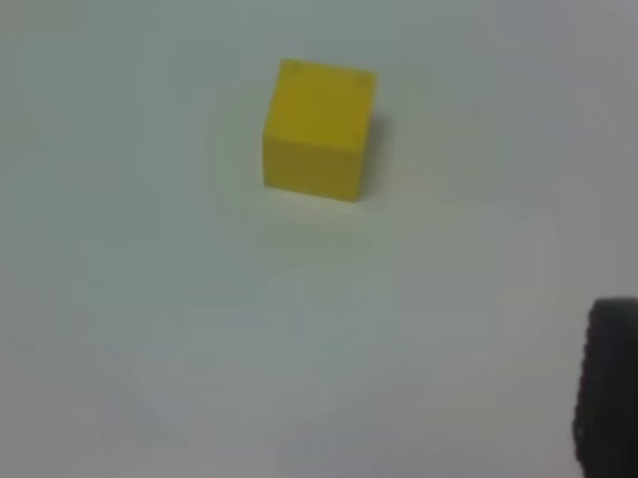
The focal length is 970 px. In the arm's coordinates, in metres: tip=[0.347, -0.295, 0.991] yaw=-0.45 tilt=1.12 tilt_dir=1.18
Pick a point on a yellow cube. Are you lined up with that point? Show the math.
Yellow cube: at (320, 112)
Going straight down, the gripper lands: below the image
Offset right in the image ≈ 0.035 m
Offset up in the image ≈ 0.201 m
Image right, in the arm's axes = (cos(yaw), sin(yaw)) = (cos(-0.45), sin(-0.45)) = (0.900, -0.435)
Image up, in the arm's axes = (-sin(yaw), cos(yaw)) = (0.435, 0.900)
Move = offset right * image right + offset up * image up = 0.035 * (0.900, -0.435) + 0.201 * (0.435, 0.900) = (0.119, 0.166) m
Goal = tip + move = (0.347, -0.295) + (0.119, 0.166) = (0.466, -0.129) m
Length of the move = sqrt(0.119^2 + 0.166^2) = 0.204 m
Lined up (within 0.02 m)? 0.204 >= 0.02, so no
